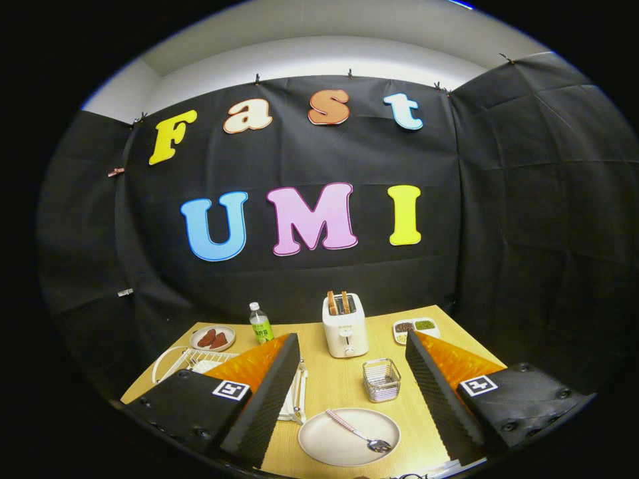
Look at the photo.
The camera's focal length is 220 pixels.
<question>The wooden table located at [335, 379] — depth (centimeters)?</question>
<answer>48.5 centimeters</answer>
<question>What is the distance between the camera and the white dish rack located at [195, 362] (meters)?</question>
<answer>0.544 meters</answer>
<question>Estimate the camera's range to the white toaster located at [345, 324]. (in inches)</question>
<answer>21.8 inches</answer>
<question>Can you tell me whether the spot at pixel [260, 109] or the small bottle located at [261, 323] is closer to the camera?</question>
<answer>the small bottle located at [261, 323]</answer>
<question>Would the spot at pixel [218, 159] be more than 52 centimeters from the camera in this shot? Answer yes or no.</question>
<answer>yes</answer>
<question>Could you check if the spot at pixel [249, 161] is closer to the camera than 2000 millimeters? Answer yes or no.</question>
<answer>yes</answer>
